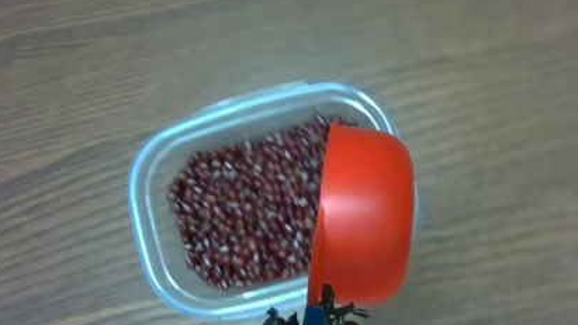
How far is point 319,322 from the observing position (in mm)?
85

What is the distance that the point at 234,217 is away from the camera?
291mm

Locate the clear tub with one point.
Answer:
(151,177)

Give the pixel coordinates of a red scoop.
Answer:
(360, 213)

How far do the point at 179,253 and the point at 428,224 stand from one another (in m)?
0.169

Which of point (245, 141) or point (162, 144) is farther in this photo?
point (245, 141)

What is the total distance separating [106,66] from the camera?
1.184 feet

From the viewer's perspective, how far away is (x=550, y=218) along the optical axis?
308mm

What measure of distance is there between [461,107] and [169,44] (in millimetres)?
225

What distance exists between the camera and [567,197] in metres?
0.309

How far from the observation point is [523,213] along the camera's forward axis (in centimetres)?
31.0

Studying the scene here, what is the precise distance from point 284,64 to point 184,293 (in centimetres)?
17.9

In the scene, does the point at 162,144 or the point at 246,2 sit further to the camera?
the point at 246,2

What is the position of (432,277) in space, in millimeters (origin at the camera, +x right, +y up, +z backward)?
(101, -81, -310)

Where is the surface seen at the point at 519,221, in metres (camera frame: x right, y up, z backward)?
(0.164, -0.042, -0.310)

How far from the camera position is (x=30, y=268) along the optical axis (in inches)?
13.47

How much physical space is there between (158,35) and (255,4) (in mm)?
78

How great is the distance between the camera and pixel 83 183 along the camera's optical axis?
0.348 meters

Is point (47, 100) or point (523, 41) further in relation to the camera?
point (47, 100)
